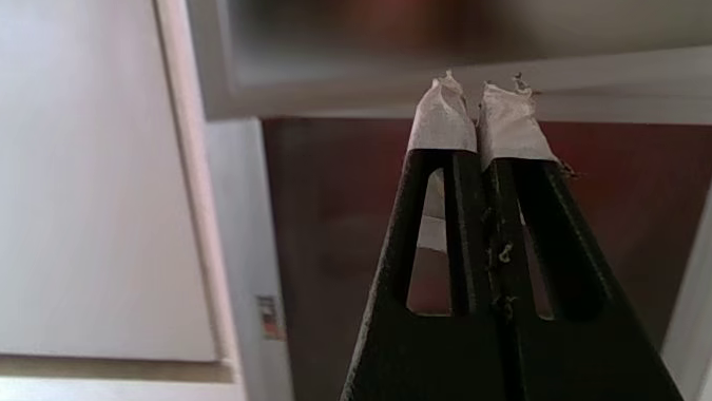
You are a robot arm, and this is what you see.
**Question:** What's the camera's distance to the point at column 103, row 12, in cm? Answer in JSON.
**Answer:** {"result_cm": 97.7}

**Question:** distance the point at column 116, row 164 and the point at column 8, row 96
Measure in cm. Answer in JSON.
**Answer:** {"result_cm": 18.7}

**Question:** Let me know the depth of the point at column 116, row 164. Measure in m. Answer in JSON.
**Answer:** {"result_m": 1.133}

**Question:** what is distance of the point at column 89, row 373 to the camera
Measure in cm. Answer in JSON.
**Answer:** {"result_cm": 142.0}

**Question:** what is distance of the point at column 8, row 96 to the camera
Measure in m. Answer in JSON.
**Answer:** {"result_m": 1.077}

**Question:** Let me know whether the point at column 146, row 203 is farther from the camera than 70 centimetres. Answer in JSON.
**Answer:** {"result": true}

